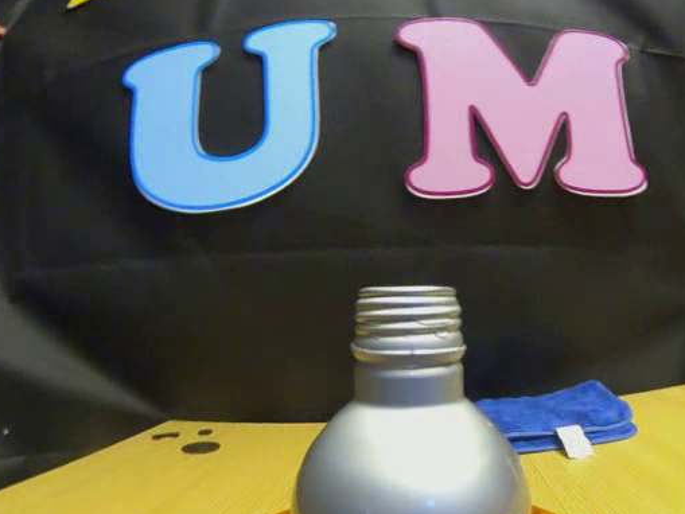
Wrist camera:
From where the picture was taken, the table at (90,491) is about 32.6 cm away.
The depth of the spot at pixel (326,502) is 7.4 cm.
The camera sees the spot at pixel (241,61) at a depth of 52.7 cm.
